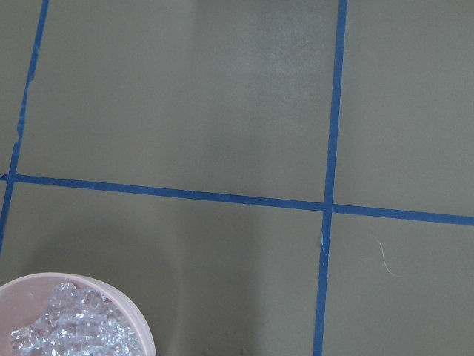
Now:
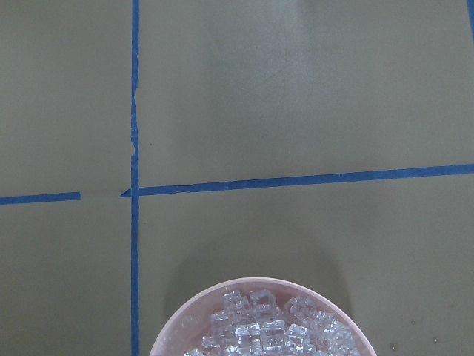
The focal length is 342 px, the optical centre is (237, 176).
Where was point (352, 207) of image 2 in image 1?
[197, 223]
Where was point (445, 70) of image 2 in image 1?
[302, 112]
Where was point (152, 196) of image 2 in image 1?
[26, 184]
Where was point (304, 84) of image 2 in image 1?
[178, 104]
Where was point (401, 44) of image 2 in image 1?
[270, 82]
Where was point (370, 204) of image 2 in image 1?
[213, 223]
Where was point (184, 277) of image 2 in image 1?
[39, 262]
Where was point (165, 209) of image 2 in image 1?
[35, 198]
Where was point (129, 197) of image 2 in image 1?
[5, 181]
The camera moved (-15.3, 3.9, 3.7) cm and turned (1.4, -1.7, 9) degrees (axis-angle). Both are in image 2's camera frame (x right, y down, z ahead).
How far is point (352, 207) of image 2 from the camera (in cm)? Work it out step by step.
Match in image 1: (197, 223)
Lens distortion: small
Corrected for the turn = (197, 223) rotated by (-1.4, 1.7, -9) degrees = (216, 236)
Parallax in x = 216 − 352 = -136 px
Pixels from centre = 216 − 237 = -21 px
Depth = (focal length × move right − pixels from centre × move ahead) ÷ parallax = (342 × (-15.3) − (-21) × 3.7) ÷ (-136) = (-5232.6 − (-77.7)) ÷ (-136) = -5154.9 ÷ (-136) = 37.9 cm
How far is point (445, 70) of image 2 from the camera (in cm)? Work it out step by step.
Match in image 1: (302, 112)
Lens distortion: small
Corrected for the turn = (302, 112) rotated by (-1.4, 1.7, -9) degrees = (302, 110)
Parallax in x = 302 − 445 = -143 px
Pixels from centre = 302 − 237 = 65 px
Depth = (focal length × move right − pixels from centre × move ahead) ÷ parallax = (342 × (-15.3) − 65 × 3.7) ÷ (-143) = (-5232.6 − 240.5) ÷ (-143) = -5473.1 ÷ (-143) = 38.3 cm
